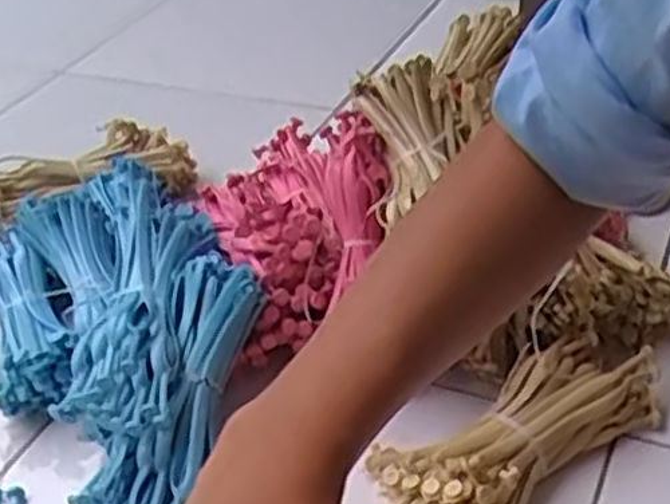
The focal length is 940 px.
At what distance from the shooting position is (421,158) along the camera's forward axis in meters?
0.686

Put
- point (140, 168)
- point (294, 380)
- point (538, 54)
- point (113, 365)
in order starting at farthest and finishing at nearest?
point (140, 168) → point (113, 365) → point (538, 54) → point (294, 380)

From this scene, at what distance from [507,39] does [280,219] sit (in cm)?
36.6

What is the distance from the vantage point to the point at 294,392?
314mm

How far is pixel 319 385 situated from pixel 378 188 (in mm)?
401

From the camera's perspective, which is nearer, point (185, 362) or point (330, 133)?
point (185, 362)

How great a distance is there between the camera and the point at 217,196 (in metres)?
0.858

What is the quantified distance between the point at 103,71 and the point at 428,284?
0.990 metres

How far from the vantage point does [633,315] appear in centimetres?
71.8

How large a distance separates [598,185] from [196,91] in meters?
1.154

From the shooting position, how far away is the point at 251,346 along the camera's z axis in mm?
707

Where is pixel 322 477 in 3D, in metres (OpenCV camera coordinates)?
(-0.004, 0.069, 0.288)

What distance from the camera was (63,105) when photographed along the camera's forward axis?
121.6cm

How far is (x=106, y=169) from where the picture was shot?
0.892 m

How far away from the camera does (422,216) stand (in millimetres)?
376

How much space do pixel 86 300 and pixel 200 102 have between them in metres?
0.788

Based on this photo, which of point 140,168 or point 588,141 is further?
point 140,168

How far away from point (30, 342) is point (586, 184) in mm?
469

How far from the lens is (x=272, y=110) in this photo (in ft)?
5.428

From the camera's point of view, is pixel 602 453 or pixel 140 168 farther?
pixel 140 168

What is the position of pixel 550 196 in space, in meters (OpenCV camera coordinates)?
(0.085, -0.022, 0.373)

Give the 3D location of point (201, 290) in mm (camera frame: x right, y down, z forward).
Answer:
(-97, 28, 686)

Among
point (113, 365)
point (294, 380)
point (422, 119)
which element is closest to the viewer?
point (294, 380)
